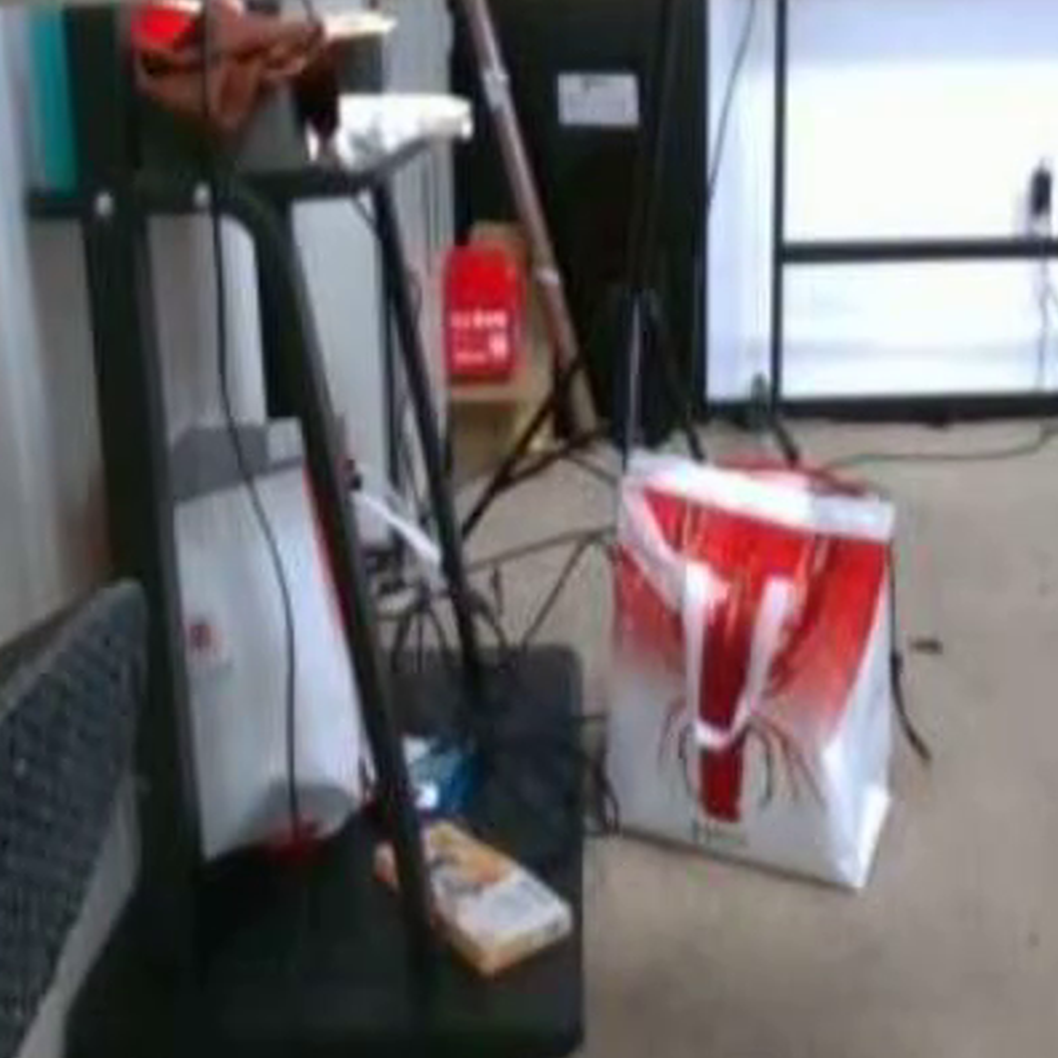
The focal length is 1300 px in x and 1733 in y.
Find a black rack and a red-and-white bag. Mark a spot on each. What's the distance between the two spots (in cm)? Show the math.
Black rack: at (252, 963), depth ≈ 110.6 cm
Red-and-white bag: at (749, 570), depth ≈ 131.9 cm
Gap across the image ≈ 51.8 cm
Depth gap = 131.9 − 110.6 = 21.3 cm
Total distance = √(gap across the image² + depth gap²) = √(51.8² + 21.3²) = 56.0 cm
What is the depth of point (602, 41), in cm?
271.1
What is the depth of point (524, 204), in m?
2.732
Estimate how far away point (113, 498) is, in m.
1.001
